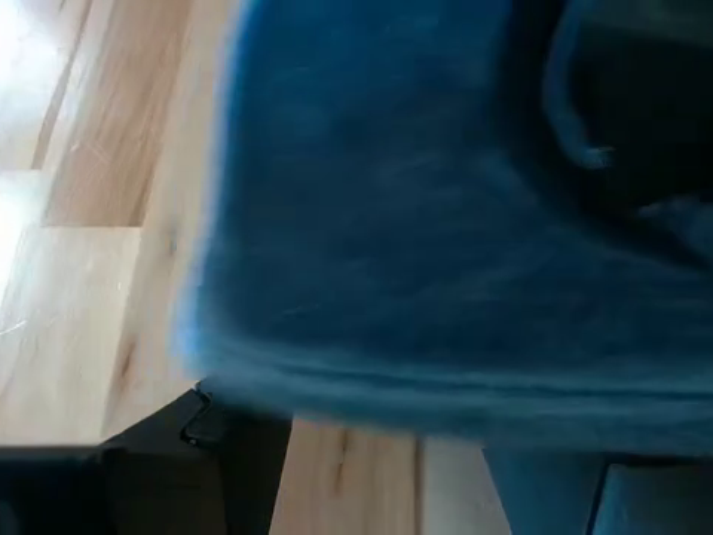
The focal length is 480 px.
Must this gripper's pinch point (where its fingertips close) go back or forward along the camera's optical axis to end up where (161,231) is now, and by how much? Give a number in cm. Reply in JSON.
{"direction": "forward", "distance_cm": 4.2}

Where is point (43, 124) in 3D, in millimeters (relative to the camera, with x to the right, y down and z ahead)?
(-116, -53, 175)

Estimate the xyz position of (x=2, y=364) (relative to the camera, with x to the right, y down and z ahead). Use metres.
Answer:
(-0.110, 0.030, 0.145)

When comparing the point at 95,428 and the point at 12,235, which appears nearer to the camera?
the point at 95,428

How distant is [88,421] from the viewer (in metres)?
0.135

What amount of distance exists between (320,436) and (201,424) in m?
0.068

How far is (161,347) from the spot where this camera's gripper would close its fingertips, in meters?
0.072

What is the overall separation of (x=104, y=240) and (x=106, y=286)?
1.6cm

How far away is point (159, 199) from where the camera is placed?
0.156 meters

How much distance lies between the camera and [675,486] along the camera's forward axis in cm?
5.0

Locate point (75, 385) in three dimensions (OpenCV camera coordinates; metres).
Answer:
(-0.083, 0.035, 0.139)

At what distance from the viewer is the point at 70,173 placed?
0.165m

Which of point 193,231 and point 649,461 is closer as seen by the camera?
point 649,461

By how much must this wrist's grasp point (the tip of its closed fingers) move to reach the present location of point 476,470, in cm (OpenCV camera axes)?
(2.1, 2.9, 0.7)

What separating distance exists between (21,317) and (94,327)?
0.089ft

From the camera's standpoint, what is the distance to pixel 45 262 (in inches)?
6.10

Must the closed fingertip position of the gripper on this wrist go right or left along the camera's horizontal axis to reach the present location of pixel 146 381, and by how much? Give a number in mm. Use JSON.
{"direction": "left", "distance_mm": 69}

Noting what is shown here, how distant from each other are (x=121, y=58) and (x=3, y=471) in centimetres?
18.5

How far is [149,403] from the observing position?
13.4 centimetres

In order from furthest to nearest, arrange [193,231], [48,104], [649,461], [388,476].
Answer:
1. [48,104]
2. [193,231]
3. [388,476]
4. [649,461]

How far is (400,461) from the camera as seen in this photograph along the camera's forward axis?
12.0 centimetres

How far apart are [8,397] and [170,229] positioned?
2.75 inches

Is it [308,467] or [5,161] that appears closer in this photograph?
[308,467]

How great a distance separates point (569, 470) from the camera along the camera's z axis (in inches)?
2.67

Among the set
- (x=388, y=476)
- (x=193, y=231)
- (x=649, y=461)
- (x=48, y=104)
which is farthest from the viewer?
(x=48, y=104)

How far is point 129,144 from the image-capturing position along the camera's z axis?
0.165m
